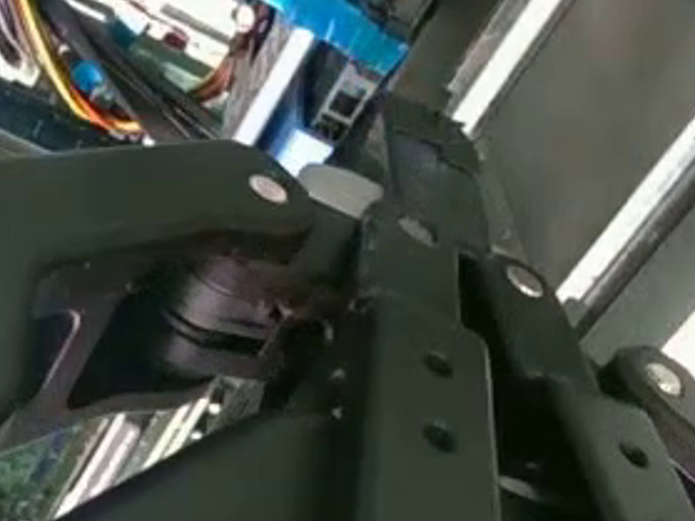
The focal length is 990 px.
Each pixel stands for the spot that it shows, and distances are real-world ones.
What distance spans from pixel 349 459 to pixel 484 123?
12.41 inches

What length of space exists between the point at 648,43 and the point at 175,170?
202mm

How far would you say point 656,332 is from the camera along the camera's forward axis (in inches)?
8.73

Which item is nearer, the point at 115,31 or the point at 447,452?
the point at 447,452

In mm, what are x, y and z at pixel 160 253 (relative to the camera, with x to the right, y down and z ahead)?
(-18, -1, 97)

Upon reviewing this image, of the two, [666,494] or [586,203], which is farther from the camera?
[586,203]

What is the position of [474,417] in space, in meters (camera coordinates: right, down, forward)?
(0.011, 0.013, 0.086)

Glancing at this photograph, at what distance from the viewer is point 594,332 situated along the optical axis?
22.2cm

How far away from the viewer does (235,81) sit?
0.291 meters

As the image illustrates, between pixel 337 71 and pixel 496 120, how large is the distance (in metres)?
0.175

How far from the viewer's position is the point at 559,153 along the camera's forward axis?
0.988 ft

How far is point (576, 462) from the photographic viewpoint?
0.092 metres

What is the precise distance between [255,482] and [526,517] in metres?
0.026

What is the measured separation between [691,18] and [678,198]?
0.216ft

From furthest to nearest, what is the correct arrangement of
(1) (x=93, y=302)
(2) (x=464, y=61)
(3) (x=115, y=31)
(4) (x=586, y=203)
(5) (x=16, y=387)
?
(3) (x=115, y=31) > (4) (x=586, y=203) > (2) (x=464, y=61) > (1) (x=93, y=302) > (5) (x=16, y=387)

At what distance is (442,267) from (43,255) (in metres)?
0.054

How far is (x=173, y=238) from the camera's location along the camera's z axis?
98mm

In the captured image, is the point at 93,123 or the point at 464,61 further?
the point at 93,123

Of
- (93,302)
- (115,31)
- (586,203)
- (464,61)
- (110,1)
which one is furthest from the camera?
(110,1)

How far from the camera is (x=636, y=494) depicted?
88mm

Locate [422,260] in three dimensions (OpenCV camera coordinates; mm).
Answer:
(9, 0, 121)

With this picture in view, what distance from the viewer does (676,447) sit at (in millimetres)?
112

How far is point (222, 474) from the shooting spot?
0.078m
